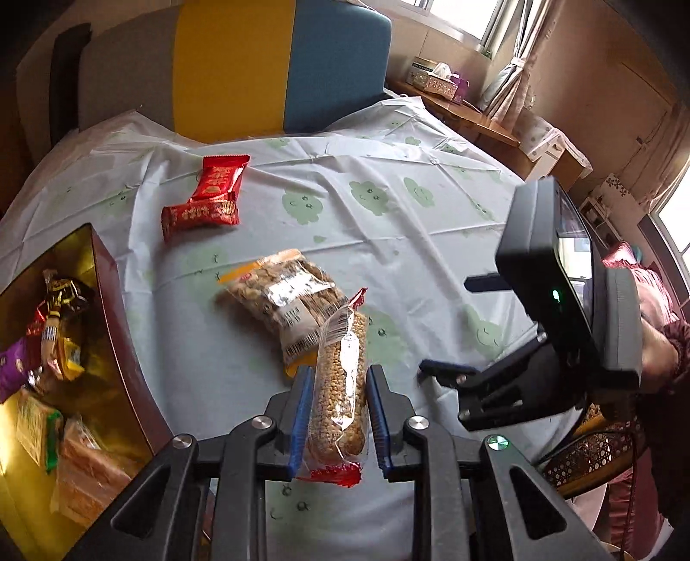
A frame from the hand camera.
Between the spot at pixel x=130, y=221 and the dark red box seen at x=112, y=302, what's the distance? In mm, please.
Approx. 130 millimeters.
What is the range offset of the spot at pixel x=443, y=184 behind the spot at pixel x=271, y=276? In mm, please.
Approx. 194 millimeters.
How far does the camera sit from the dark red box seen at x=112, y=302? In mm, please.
Approx. 144 millimeters.
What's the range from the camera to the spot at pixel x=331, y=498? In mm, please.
Approx. 138 millimeters.
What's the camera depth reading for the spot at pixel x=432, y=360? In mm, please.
Approx. 194 millimeters.
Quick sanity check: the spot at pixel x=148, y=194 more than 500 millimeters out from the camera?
Nope.
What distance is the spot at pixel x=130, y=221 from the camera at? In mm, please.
Approx. 215 millimeters.
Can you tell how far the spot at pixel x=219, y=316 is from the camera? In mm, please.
Approx. 191 millimeters.
